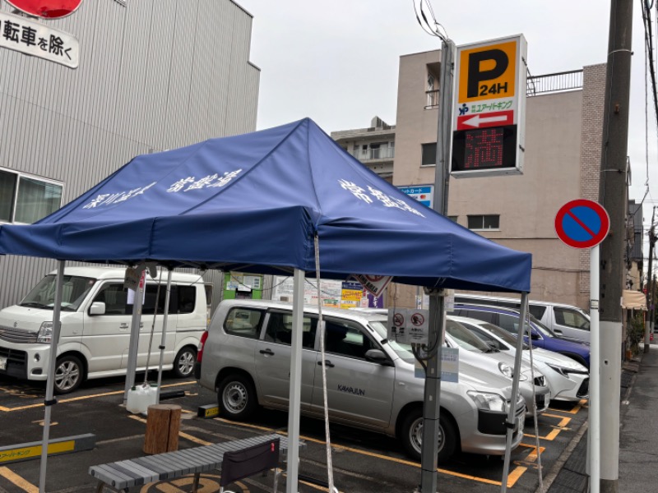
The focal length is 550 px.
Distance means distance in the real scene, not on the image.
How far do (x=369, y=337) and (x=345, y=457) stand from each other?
1.49 meters

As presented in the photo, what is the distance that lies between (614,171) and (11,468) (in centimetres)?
698

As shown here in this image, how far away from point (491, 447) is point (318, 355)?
242 cm

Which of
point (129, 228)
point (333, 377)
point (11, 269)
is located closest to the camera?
point (129, 228)

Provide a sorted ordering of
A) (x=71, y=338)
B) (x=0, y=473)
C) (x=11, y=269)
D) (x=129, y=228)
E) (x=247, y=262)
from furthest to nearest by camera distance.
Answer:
(x=11, y=269), (x=71, y=338), (x=0, y=473), (x=129, y=228), (x=247, y=262)

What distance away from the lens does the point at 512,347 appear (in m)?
10.3

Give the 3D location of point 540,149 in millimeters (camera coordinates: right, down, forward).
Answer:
(8473, -3899, 21891)

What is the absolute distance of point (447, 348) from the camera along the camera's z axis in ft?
16.5

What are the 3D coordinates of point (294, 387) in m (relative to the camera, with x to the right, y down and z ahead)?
(-0.21, 0.86, 3.32)

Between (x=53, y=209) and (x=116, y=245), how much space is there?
32.8 feet

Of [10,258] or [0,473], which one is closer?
[0,473]

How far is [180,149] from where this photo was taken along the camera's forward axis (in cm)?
560

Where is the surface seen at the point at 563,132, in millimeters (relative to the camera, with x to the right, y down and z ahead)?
(9226, -4476, 21500)

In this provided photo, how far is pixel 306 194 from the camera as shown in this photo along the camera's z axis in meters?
3.82

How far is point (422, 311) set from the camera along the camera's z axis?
4.86 meters

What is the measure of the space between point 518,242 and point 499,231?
88 centimetres

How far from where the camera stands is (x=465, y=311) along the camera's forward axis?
1403cm

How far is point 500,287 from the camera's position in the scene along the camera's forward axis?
4289mm

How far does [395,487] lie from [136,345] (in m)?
5.04

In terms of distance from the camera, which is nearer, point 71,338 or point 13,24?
point 13,24

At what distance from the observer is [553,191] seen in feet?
70.7

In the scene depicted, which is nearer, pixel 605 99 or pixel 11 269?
pixel 605 99

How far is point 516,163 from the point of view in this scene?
521 cm
